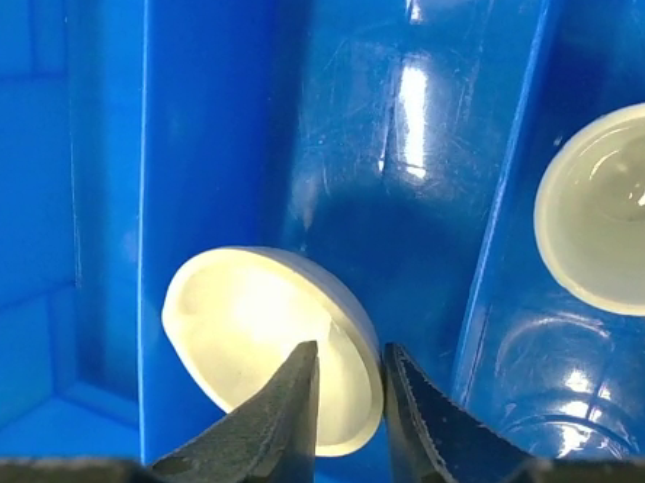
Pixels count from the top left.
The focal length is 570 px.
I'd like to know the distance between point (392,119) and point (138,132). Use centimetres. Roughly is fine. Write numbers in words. nine centimetres
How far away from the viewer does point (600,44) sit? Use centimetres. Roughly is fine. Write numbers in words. fourteen centimetres
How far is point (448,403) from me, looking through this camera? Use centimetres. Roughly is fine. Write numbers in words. ten centimetres
